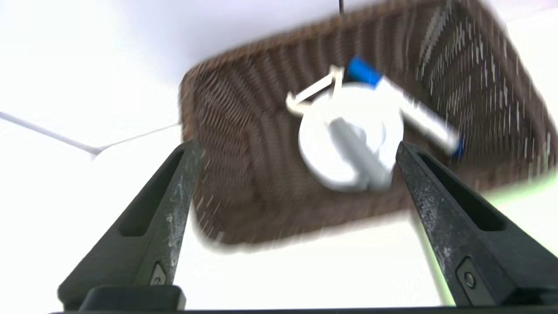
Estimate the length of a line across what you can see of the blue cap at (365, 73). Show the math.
True size: about 3.9 cm
Edge pixels: (349, 63), (377, 82)
Size in the image = sqrt((377 - 349)^2 + (82 - 63)^2) = 34 px
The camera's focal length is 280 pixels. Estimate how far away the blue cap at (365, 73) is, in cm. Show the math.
Distance = focal length * true size / size in the image = 280 * 3.9 / 34 = 32.1 cm
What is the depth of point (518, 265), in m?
0.065
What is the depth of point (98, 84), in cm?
32.5
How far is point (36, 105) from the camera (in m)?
0.334
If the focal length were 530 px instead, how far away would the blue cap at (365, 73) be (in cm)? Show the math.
Distance = focal length * true size / size in the image = 530 * 3.9 / 34 = 60.8 cm
